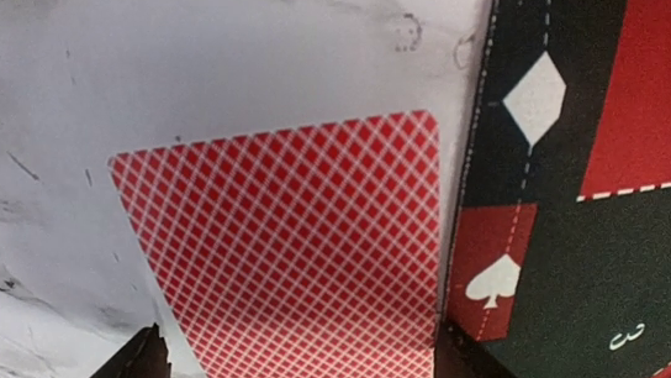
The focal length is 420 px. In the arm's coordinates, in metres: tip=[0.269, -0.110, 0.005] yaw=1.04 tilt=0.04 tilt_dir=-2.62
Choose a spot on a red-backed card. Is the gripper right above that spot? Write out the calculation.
Red-backed card: pixel (289, 242)
Going straight down, the gripper lands at: (299, 342)
Gap right in the image: about -0.002 m
Gap up in the image: about 0.033 m
Image right, in the arm's axes = (cos(yaw), sin(yaw)) = (cos(1.04), sin(1.04)) = (0.506, 0.862)
Image up, in the arm's axes = (-sin(yaw), cos(yaw)) = (-0.862, 0.506)
Move = gap right * image right + gap up * image up = -0.002 * (0.506, 0.862) + 0.033 * (-0.862, 0.506) = (-0.029, 0.015) m
New position = tip + move = (0.269, -0.110) + (-0.029, 0.015) = (0.240, -0.095) m
Distance to move = sqrt((-0.029)^2 + 0.015^2) = 0.033 m
Lined up (within 0.02 m)? 0.033 >= 0.02, so no
